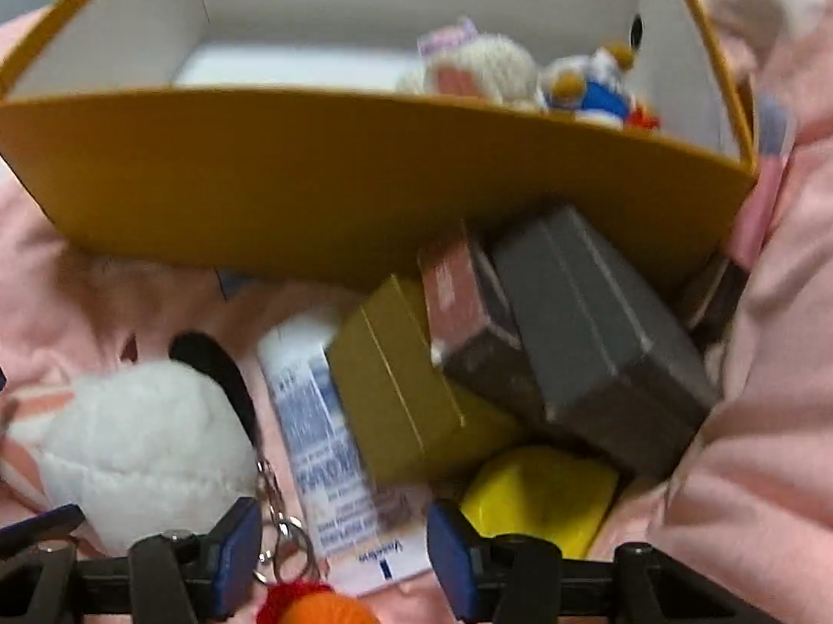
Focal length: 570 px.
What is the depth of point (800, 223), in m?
0.131
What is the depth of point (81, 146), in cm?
19.1
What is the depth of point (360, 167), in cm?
17.9
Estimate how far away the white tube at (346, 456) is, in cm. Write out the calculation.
True size ≈ 11.4 cm
Edge pixels: (292, 319), (396, 583)
Apparent size = sqrt((396 - 292)^2 + (583 - 319)^2) = 284 px
Distance = focal length * true size / apparent size = 570 * 11.4 / 284 = 22.9 cm
